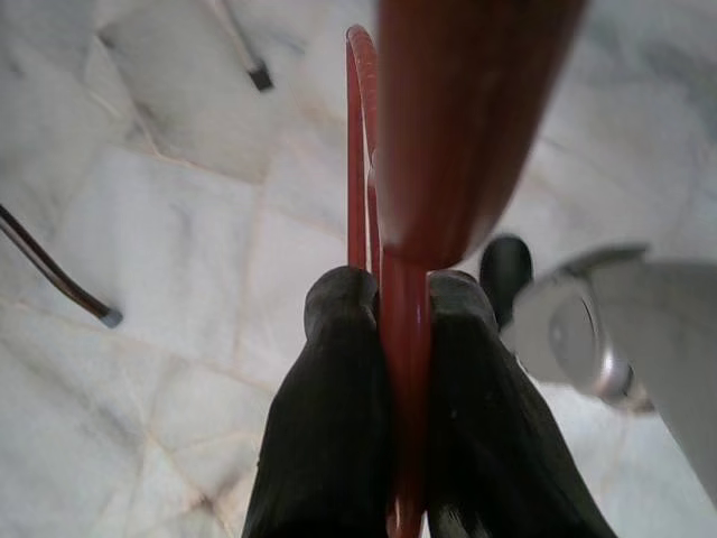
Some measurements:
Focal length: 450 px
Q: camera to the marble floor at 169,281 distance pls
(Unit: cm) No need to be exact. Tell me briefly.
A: Close to 66 cm.
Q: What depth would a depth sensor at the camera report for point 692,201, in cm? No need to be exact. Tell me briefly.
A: Maybe 57 cm.
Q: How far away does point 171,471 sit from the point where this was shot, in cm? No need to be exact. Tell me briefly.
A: It's roughly 69 cm from the lens.
